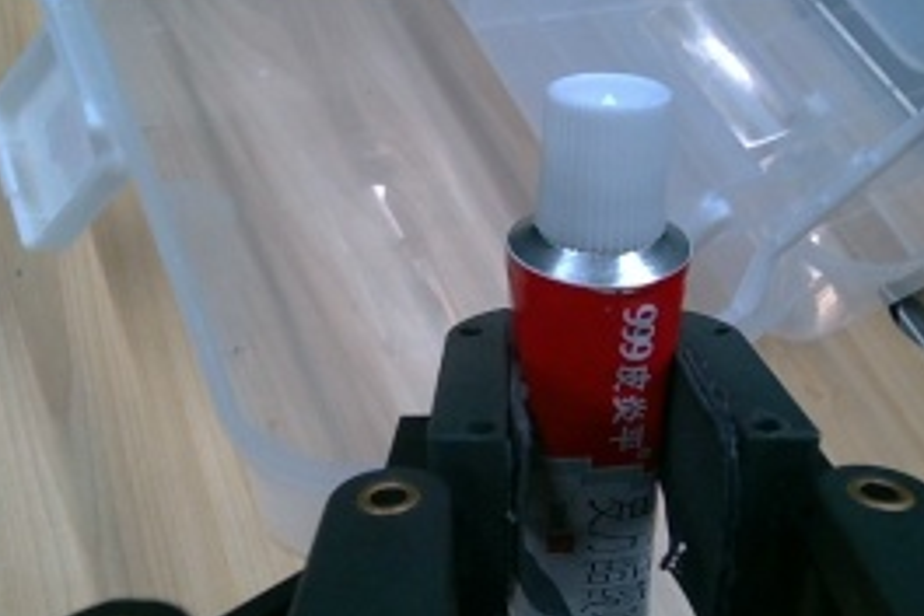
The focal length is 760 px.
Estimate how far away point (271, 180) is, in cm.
34.2
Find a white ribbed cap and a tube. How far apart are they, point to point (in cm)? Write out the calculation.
White ribbed cap: at (603, 124), depth ≈ 8.0 cm
Tube: at (600, 253), depth ≈ 8.6 cm
Gap in the image plane ≈ 1.3 cm
Depth gap = 8.6 - 8.0 = 0.6 cm
Total distance = sqrt(gap in the image plane^2 + depth gap^2) = sqrt(1.3^2 + 0.6^2) = 1.4 cm
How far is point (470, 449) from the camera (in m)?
0.075
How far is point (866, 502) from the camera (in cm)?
6.8
